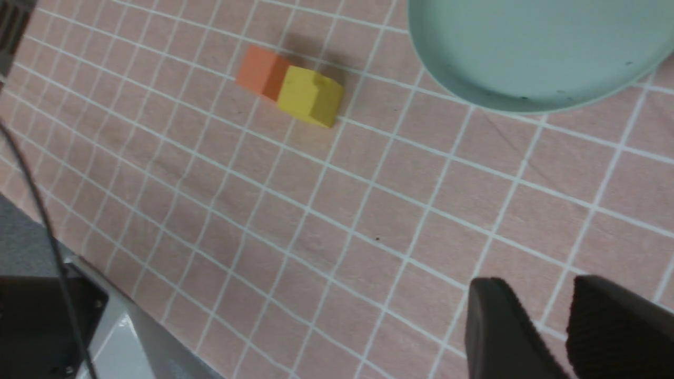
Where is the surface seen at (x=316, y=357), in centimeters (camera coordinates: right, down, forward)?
(-2.4, 12.1, 36.4)

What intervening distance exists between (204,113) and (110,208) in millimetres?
152

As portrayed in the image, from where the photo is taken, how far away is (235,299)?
0.41m

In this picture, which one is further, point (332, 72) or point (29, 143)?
point (29, 143)

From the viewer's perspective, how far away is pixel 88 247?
1.694ft

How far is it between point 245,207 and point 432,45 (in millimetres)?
207

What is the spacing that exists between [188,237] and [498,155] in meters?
0.29

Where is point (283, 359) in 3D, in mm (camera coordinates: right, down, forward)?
(-50, 127, 377)

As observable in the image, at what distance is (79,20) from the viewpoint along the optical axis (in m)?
0.60

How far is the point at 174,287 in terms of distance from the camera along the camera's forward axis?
0.45 m

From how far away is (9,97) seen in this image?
0.65 metres

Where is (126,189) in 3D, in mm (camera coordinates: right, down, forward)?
(-232, -9, 503)

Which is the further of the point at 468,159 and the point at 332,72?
the point at 332,72

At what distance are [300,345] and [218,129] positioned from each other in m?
0.22

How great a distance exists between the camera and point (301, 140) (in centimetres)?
40.5

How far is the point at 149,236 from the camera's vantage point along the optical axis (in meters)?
0.47

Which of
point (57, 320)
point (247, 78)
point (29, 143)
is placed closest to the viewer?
point (247, 78)

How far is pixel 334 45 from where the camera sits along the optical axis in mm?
405

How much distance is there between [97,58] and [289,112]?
1.068 feet

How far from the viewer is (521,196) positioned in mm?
313

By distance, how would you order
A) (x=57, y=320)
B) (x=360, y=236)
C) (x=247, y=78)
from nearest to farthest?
(x=360, y=236), (x=247, y=78), (x=57, y=320)

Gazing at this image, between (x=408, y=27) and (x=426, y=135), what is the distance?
8.0 cm

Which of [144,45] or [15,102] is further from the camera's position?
[15,102]
